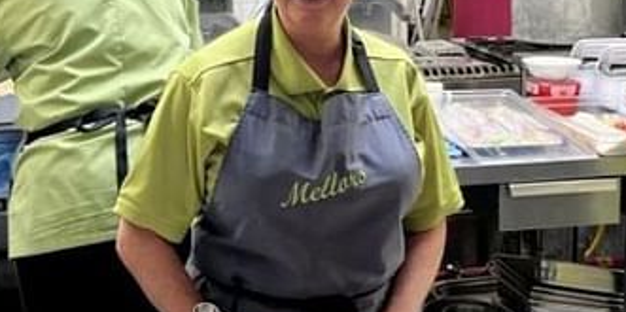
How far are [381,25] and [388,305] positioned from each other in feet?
11.9

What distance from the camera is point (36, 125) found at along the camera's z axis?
2.41 m

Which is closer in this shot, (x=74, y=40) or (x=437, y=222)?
(x=437, y=222)

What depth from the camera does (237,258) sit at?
1.70 metres

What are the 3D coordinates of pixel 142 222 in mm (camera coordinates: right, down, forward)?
(-232, 90, 1677)

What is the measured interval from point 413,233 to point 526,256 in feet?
5.92

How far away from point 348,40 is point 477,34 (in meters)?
4.04

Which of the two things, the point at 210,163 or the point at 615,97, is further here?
the point at 615,97

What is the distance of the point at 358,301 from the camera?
5.70 feet

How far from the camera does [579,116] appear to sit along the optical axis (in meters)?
3.21

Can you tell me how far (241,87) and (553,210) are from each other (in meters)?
1.48

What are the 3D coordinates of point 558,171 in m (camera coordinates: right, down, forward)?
(0.57, 0.04, 2.93)

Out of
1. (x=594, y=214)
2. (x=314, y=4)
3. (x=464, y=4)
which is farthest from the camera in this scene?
(x=464, y=4)

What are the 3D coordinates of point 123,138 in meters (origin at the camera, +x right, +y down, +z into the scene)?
(-0.37, -0.03, 2.38)

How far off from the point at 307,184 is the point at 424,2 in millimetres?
4508

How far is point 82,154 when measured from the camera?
2.37 meters

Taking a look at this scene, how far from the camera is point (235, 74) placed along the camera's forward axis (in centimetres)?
169

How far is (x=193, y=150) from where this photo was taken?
167 cm

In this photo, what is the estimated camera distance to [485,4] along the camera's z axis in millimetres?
5743

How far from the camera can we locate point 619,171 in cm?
296

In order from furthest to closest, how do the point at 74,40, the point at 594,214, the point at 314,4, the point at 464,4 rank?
the point at 464,4, the point at 594,214, the point at 74,40, the point at 314,4

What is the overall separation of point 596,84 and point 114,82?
5.01ft

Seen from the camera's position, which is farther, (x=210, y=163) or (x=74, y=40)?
(x=74, y=40)
